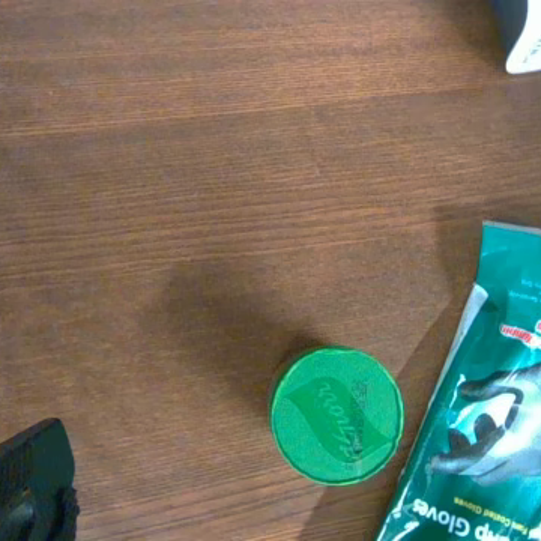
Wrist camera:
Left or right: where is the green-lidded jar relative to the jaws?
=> Right.
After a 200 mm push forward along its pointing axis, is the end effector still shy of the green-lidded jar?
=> No.
